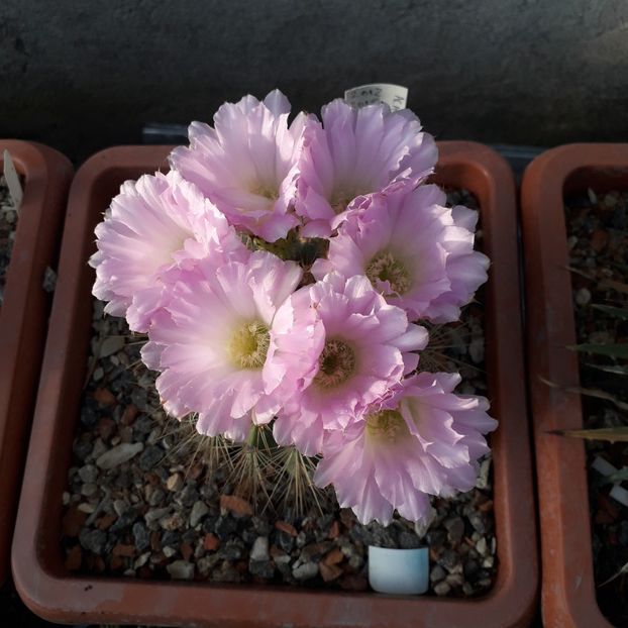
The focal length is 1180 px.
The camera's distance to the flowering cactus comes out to 0.270 metres.
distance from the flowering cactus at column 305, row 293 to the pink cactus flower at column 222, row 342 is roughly 0.027 metres
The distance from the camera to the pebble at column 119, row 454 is 0.374 metres.
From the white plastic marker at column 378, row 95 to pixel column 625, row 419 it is 0.127 metres.
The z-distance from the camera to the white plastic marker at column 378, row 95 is 0.360 metres.
